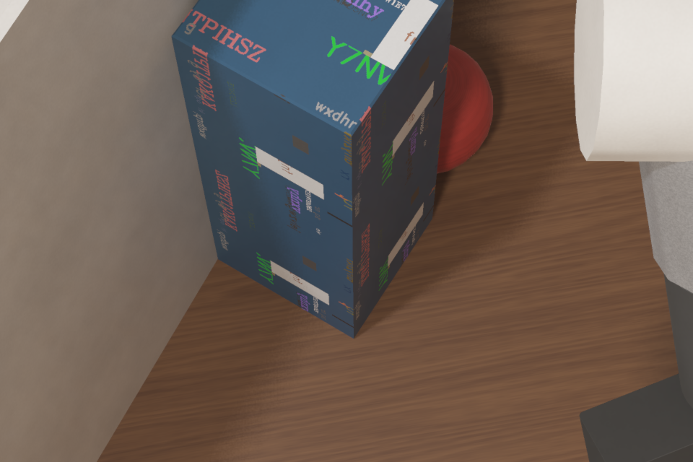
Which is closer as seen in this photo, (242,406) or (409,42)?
(409,42)

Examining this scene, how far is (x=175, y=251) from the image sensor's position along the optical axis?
68.3 centimetres

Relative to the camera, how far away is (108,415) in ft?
2.298

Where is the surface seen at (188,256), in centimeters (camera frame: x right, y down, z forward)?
(-6.6, 1.1, 70.5)

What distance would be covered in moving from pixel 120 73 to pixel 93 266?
89 millimetres

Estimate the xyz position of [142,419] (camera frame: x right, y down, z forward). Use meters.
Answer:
(-0.087, 0.081, 0.722)

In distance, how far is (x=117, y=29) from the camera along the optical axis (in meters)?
0.518

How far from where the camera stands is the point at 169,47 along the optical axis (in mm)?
569

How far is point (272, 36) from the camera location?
564 millimetres

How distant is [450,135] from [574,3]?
120mm

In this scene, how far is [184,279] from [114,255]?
103 mm

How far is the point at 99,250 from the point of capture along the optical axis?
59.6cm

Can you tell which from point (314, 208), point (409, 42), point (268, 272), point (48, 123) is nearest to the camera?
point (48, 123)

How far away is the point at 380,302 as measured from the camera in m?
0.742

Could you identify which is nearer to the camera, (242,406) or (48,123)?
(48,123)

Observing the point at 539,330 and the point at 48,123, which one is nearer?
the point at 48,123

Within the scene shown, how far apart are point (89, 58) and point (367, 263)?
0.665ft

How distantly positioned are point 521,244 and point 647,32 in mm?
354

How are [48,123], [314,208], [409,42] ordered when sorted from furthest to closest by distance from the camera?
[314,208] > [409,42] > [48,123]

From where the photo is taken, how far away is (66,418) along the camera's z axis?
0.647m

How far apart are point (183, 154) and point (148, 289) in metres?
0.066

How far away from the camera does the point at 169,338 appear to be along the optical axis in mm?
735

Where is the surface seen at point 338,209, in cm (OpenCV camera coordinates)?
(-0.3, -0.8, 61.2)
